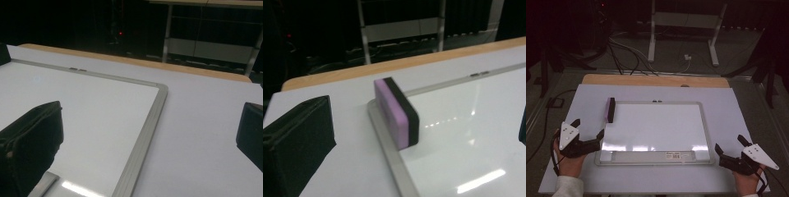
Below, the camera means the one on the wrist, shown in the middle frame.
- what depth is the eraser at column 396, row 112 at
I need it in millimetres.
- 224 millimetres
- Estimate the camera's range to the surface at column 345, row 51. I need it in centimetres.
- 166.2 centimetres
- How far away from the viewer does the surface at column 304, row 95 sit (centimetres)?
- 37.7 centimetres
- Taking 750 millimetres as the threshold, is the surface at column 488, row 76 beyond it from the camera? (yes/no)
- no
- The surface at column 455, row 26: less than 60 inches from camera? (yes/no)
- no
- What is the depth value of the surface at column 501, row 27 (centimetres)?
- 135.8 centimetres
